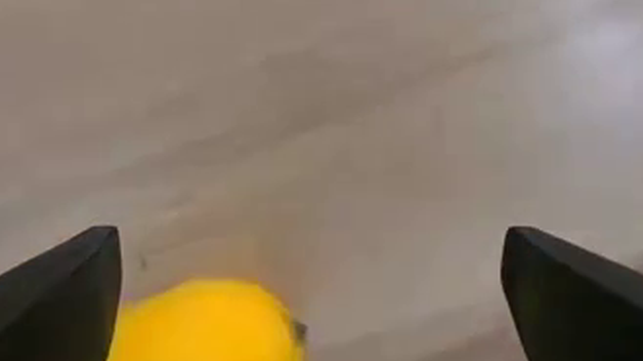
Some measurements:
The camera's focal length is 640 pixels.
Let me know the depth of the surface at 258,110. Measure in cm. 18.9 cm.
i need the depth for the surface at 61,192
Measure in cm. 19.5 cm.
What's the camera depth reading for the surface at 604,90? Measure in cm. 18.7 cm.
